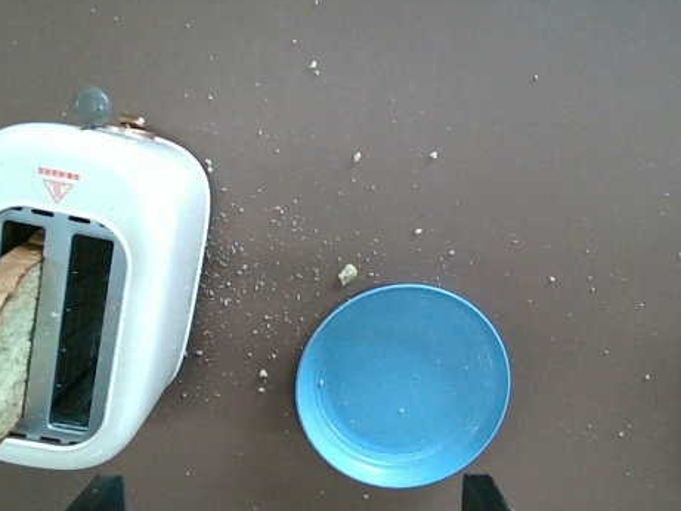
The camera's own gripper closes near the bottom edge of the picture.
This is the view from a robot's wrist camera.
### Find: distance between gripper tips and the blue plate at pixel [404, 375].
38 cm

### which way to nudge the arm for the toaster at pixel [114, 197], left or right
Left

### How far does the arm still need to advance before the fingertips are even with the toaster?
18 cm

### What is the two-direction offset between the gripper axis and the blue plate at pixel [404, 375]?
Right 8 cm and down 7 cm

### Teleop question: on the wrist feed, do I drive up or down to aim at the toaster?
Up

